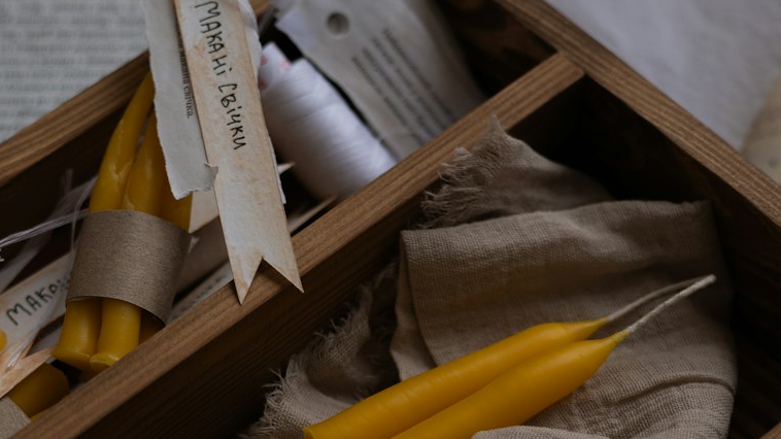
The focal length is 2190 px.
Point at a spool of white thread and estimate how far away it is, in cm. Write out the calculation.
Pixel: (317, 128)
Endpoints: (263, 47), (362, 187)
Size in the image = √((362 - 263)² + (187 - 47)²) = 171 px
True size ≈ 4.8 cm
Distance from the camera = focal length · true size / size in the image = 2190 · 4.8 / 171 = 61.5 cm
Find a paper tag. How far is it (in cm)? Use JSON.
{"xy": [229, 106], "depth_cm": 59.5}
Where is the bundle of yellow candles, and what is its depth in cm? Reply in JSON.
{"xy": [449, 417], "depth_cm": 58.0}
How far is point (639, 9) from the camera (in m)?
0.720
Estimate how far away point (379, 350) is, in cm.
61.3
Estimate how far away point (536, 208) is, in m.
0.610
